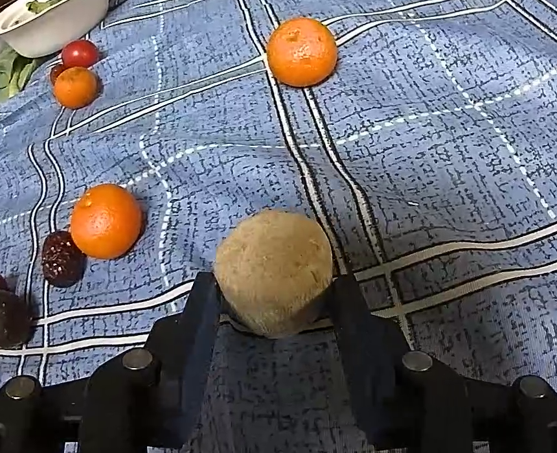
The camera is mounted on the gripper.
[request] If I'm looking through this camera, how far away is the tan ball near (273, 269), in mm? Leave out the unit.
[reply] 111
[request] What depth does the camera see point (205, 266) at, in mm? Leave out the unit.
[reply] 150
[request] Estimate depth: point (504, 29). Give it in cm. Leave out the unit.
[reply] 17.0
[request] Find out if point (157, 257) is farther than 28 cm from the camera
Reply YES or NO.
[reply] NO.
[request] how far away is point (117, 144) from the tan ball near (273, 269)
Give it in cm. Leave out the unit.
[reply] 12.1
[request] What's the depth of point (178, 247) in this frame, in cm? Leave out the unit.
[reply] 15.9
